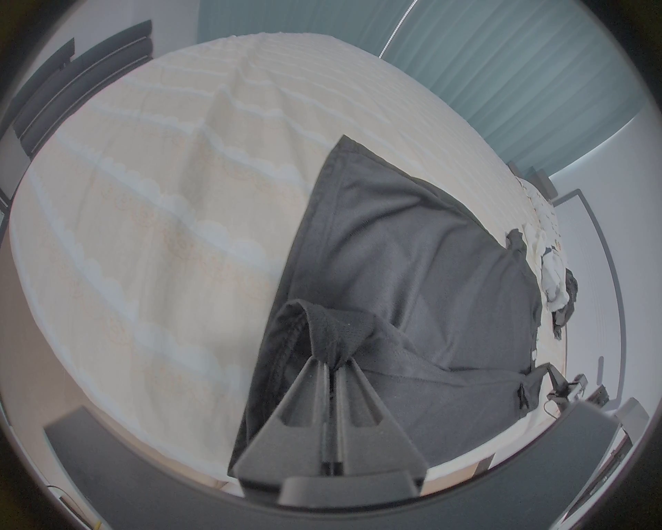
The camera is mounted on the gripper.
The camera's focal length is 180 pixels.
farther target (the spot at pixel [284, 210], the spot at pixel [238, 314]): the spot at pixel [284, 210]
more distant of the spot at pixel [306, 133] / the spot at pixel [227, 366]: the spot at pixel [306, 133]
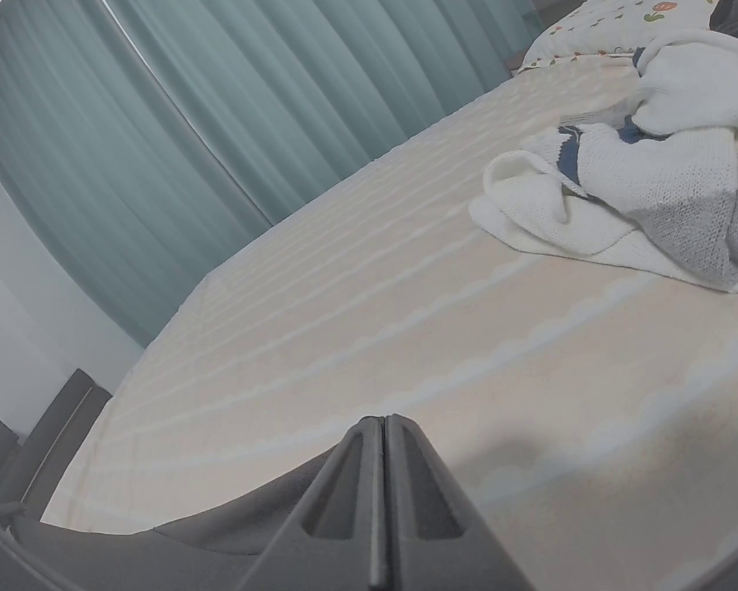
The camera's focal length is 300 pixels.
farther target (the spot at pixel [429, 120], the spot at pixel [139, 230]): the spot at pixel [139, 230]
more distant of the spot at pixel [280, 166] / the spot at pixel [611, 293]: the spot at pixel [280, 166]
